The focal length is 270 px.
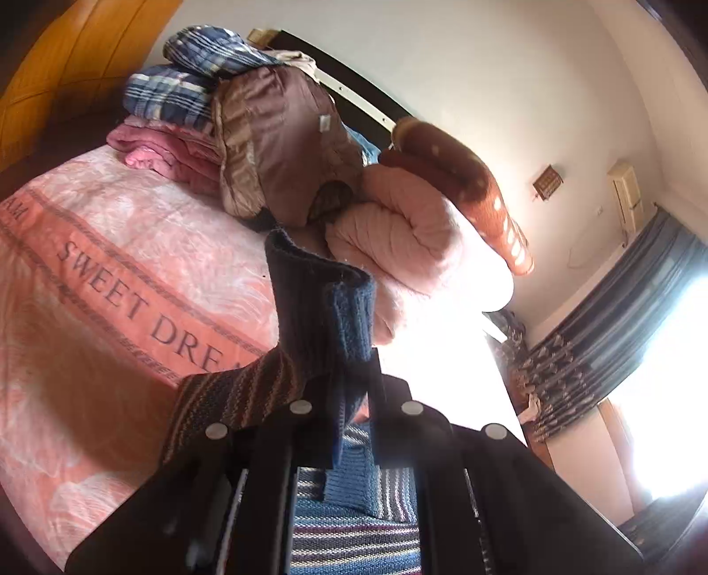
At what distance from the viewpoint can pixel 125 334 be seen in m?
0.253

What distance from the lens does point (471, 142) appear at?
1.485 metres

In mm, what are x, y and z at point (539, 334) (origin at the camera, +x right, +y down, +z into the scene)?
(2043, 486, 2482)

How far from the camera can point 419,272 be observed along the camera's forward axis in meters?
0.544

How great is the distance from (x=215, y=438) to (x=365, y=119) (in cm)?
168.6

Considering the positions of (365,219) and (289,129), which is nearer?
(289,129)

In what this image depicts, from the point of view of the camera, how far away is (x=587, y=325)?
1.974 meters

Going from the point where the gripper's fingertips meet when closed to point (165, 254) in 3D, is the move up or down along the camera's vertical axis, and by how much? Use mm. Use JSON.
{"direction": "up", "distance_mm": 96}

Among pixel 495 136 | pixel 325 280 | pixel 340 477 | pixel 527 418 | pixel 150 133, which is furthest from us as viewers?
pixel 527 418

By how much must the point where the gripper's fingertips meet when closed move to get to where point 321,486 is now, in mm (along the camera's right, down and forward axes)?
(-45, 224, 158)

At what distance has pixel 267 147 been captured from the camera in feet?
1.671

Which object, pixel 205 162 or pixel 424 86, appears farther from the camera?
pixel 424 86

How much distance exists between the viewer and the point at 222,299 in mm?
416

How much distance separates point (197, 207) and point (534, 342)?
10.330 feet

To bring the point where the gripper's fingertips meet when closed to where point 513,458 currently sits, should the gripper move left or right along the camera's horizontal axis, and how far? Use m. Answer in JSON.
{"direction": "right", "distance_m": 0.044}

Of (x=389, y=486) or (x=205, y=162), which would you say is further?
(x=205, y=162)

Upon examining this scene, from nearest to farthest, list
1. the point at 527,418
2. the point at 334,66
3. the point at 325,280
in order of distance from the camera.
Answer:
the point at 325,280, the point at 334,66, the point at 527,418

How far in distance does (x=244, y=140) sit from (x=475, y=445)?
61.4 cm

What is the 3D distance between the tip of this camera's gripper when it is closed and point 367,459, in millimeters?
323

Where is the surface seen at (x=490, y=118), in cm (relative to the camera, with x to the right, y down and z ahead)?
(90.0, -114.1, 136.9)

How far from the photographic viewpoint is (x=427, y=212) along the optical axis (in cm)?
51.3

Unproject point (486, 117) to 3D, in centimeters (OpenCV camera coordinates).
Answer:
(86.8, -114.0, 136.9)

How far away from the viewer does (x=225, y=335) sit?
0.376m

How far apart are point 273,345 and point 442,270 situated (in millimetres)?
344

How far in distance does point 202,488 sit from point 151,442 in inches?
10.50

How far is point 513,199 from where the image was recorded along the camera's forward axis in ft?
5.655

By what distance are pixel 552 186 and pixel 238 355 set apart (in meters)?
2.266
